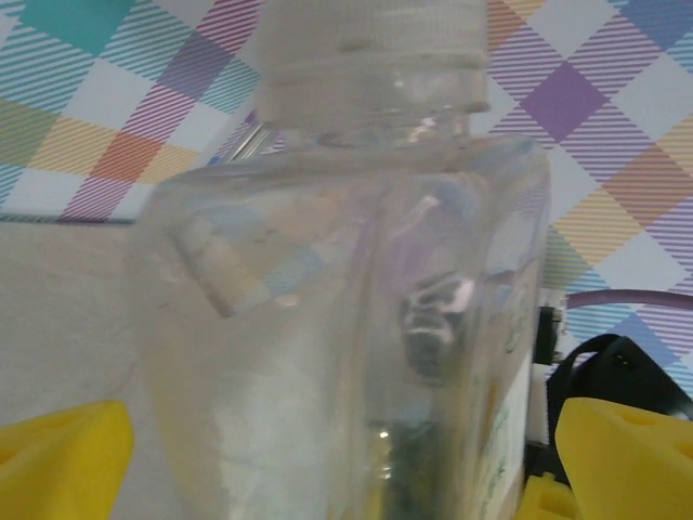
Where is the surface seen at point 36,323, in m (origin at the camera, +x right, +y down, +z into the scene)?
(-0.353, 0.072, 0.489)

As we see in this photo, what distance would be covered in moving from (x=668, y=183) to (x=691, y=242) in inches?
3.51

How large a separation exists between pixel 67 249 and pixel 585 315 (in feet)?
2.55

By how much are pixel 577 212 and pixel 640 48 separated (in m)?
0.23

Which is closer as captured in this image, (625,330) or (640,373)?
(640,373)

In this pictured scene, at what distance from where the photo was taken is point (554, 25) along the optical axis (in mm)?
616

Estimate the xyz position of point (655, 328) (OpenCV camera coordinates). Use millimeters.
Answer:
(466, 100, 622)

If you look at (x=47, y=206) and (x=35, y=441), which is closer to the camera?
(x=35, y=441)

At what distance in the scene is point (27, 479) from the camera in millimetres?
63

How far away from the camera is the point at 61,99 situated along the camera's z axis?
1.623ft

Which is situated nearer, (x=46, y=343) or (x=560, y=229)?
(x=46, y=343)

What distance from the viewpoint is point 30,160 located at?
0.53 metres

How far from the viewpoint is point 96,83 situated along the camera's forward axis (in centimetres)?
51.0

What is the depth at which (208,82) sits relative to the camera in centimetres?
63.1

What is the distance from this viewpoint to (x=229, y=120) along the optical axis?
0.74 m

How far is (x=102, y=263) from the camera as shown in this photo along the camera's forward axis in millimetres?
633

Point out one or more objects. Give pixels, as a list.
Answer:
- clear bottle (347,303)

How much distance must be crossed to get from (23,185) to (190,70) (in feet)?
0.88
